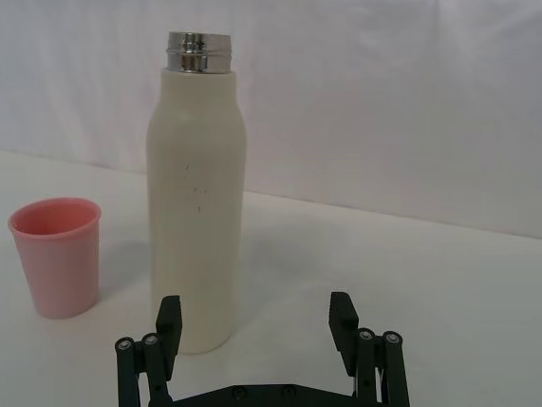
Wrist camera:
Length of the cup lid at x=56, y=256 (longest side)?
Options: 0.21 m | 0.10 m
0.10 m
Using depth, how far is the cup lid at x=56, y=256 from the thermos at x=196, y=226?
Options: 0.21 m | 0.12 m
0.12 m
